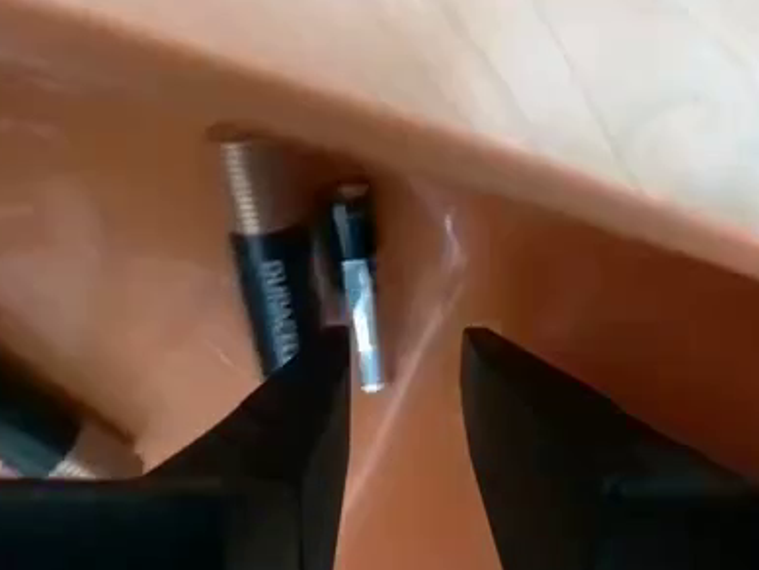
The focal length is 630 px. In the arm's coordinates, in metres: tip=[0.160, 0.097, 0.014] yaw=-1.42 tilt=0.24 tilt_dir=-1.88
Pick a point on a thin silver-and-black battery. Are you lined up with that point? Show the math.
Thin silver-and-black battery: pixel (354, 282)
Where the gripper would land: (371, 266)
Error right in the image ≈ -0.005 m
Error up in the image ≈ -0.003 m
Image right, in the arm's axes = (cos(yaw), sin(yaw)) = (cos(-1.42), sin(-1.42)) = (0.150, -0.989)
Image up, in the arm's axes = (-sin(yaw), cos(yaw)) = (0.989, 0.150)
Move = error right * image right + error up * image up = -0.005 * (0.150, -0.989) + (-0.003) * (0.989, 0.150) = (-0.004, 0.004) m
Target = tip + move = (0.160, 0.097) + (-0.004, 0.004) = (0.156, 0.101) m
Length of the move = sqrt((-0.004)^2 + 0.004^2) = 0.006 m
Lined up (within 0.02 m)? 0.006 < 0.02, so yes
